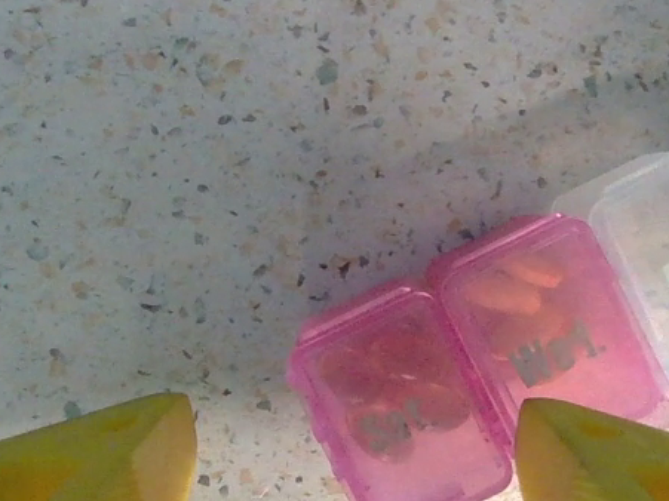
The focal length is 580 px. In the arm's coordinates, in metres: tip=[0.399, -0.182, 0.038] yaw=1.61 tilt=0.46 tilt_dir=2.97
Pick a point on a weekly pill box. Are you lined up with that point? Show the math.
Weekly pill box: pixel (509, 380)
Where the gripper would land: (351, 419)
Error right in the image ≈ 0.026 m
Error up in the image ≈ 0.006 m
Image right, in the arm's axes = (cos(yaw), sin(yaw)) = (cos(1.61), sin(1.61)) = (-0.039, 0.999)
Image up, in the arm's axes = (-sin(yaw), cos(yaw)) = (-0.999, -0.039)
Move = error right × image right + error up × image up = 0.026 × (-0.039, 0.999) + 0.006 × (-0.999, -0.039) = (-0.007, 0.026) m
Target = tip + move = (0.399, -0.182) + (-0.007, 0.026) = (0.392, -0.156) m
Distance to move = √((-0.007)² + 0.026²) = 0.027 m
Lined up (within 0.02 m)? 0.027 ≥ 0.02, so no
